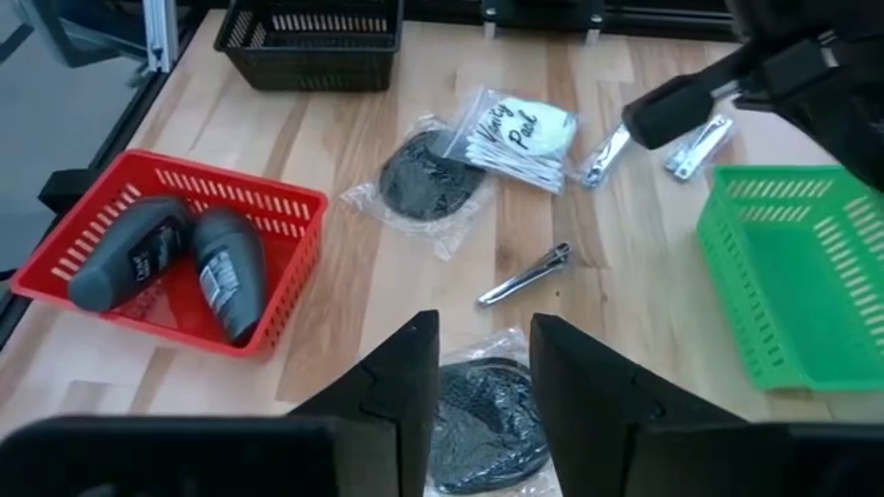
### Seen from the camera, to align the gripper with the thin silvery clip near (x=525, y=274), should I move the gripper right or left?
right

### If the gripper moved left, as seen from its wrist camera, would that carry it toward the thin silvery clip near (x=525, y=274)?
no

